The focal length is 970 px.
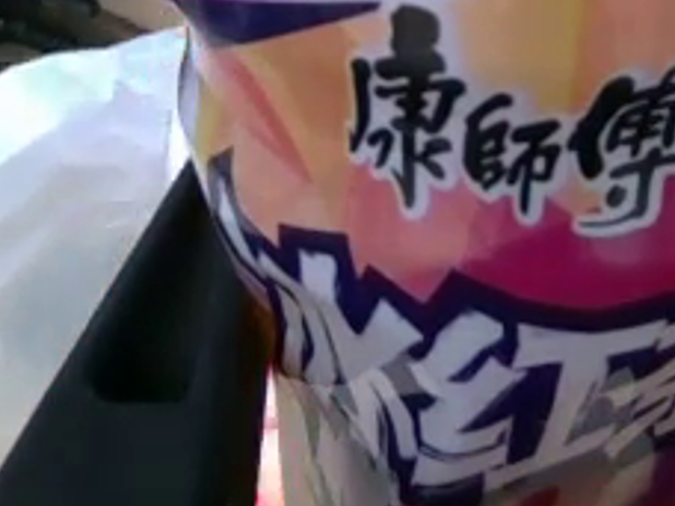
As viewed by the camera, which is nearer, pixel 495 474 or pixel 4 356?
pixel 495 474

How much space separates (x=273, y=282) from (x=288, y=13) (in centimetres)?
2.7

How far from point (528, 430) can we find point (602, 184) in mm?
25

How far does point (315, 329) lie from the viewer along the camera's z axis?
83 mm

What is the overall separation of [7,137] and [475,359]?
0.658ft

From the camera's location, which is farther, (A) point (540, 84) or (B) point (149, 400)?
(B) point (149, 400)

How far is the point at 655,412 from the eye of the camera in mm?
82

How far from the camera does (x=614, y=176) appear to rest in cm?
6.6

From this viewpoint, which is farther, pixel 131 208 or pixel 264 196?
pixel 131 208

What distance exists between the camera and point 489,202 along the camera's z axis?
6.7 cm

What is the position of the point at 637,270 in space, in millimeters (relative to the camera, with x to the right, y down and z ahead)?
(22, 1, 71)

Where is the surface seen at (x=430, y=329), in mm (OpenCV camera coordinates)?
(7, 6, 76)

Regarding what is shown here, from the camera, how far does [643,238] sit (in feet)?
0.227

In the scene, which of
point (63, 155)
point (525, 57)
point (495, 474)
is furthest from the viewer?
point (63, 155)

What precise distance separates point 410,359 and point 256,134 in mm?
21

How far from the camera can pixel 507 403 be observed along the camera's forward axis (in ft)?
0.259

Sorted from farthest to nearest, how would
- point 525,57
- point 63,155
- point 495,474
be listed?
point 63,155, point 495,474, point 525,57

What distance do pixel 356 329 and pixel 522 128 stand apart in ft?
0.078

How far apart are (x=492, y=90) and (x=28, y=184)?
0.754ft

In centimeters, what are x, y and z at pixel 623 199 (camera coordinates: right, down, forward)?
(2.0, -0.4, 6.7)

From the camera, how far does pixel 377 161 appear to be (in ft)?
0.224

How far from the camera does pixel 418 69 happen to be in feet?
0.205

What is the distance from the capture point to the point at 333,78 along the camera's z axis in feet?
0.215
